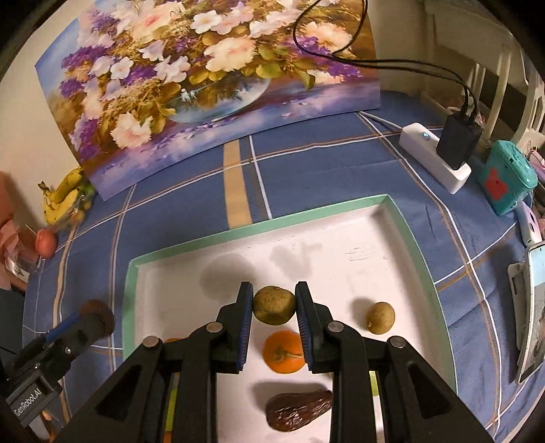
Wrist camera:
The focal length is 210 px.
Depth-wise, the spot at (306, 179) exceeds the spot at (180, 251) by 0.034 m.
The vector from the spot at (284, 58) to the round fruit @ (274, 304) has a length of 0.324 m.
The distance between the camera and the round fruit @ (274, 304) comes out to 0.110 m.
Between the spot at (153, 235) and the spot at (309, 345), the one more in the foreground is the spot at (309, 345).
